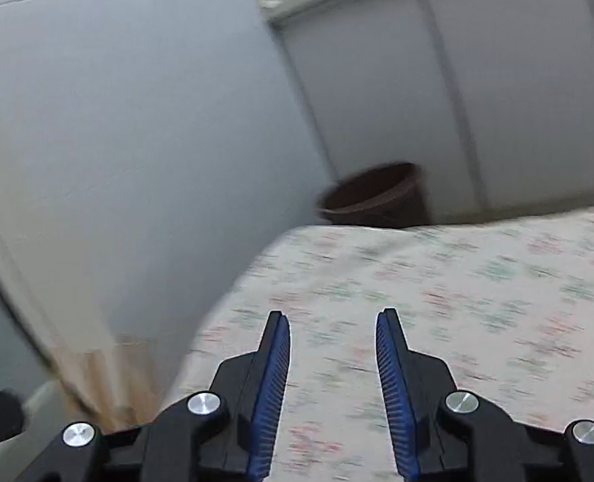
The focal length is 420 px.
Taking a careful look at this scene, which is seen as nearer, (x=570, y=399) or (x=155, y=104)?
(x=570, y=399)

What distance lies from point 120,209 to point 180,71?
30.7cm

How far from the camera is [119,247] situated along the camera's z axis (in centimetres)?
60.5

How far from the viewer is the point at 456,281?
465 mm

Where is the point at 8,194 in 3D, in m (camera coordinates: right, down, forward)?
(-0.290, -0.042, 0.344)

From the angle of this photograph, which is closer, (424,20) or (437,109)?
(424,20)

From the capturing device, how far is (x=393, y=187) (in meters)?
1.00

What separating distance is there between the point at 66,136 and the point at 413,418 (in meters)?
0.61

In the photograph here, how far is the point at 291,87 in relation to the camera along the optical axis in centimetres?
107.1

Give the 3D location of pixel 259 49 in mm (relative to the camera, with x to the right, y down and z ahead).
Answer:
(-99, -473, 965)

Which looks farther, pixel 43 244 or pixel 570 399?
pixel 43 244

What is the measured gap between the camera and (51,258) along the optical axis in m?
0.38

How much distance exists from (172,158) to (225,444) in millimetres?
699

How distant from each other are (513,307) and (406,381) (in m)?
0.36

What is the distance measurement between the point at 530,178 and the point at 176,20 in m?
0.91

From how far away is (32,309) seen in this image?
13.97 inches

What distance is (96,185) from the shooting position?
57.7 centimetres

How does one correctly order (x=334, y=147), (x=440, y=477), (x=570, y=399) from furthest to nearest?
(x=334, y=147)
(x=570, y=399)
(x=440, y=477)

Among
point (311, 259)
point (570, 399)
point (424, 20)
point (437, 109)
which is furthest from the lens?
point (437, 109)

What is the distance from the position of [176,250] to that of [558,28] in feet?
3.07

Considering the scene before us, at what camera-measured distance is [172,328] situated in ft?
2.20

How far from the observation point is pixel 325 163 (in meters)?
1.18

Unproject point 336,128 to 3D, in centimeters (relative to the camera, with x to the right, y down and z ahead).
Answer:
(10.4, -30.6, 111.1)
